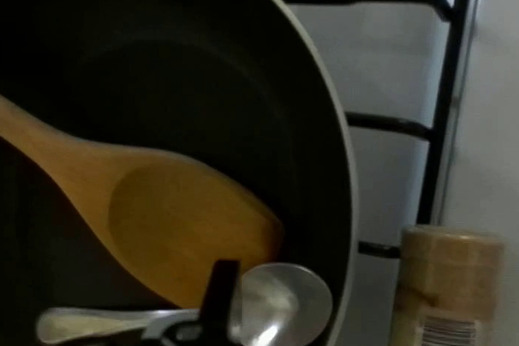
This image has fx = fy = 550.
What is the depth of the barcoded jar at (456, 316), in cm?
23.4
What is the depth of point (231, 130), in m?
0.28
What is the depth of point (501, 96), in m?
0.27
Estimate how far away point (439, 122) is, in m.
0.28
